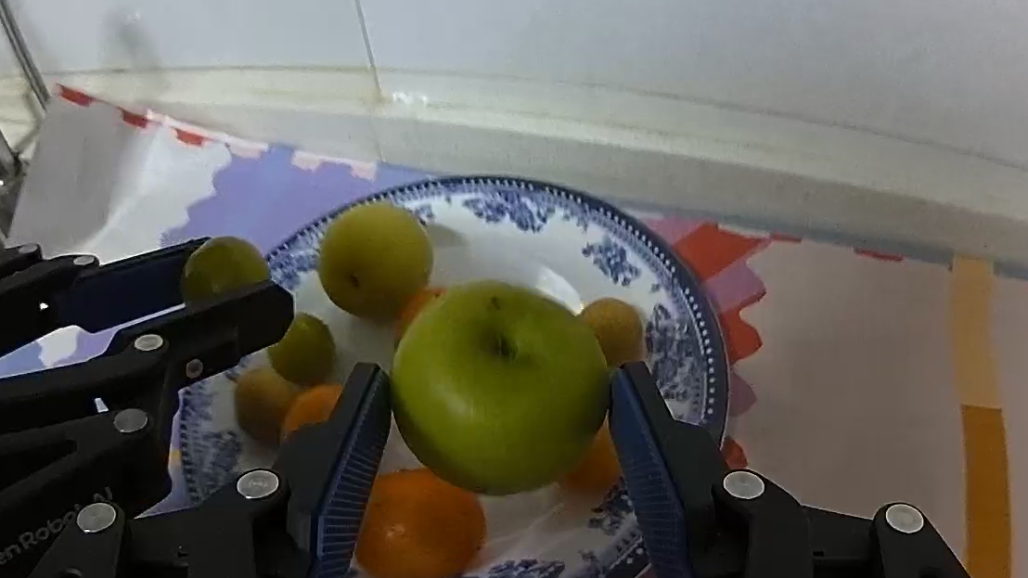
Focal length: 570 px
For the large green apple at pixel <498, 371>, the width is forty-two millimetres.
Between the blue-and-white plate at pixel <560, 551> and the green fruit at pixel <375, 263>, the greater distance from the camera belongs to the green fruit.
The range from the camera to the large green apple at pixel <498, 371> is one hundred one millimetres.
